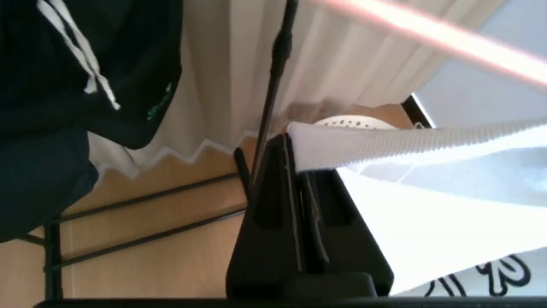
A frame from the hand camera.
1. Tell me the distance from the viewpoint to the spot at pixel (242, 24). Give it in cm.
69.7 centimeters.
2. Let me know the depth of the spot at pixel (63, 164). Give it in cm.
42.9 centimeters.
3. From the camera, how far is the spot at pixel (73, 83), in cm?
34.4 centimeters.
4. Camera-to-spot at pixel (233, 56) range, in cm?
78.1 centimeters.
